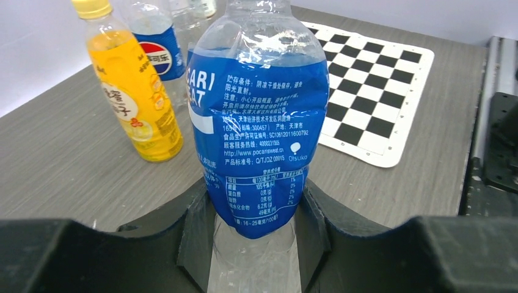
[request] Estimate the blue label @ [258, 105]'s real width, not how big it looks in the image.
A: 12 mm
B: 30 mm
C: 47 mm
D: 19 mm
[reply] C
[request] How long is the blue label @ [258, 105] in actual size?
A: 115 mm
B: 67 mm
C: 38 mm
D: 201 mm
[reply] B
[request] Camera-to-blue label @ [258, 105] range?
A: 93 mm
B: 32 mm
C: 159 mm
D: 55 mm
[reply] A
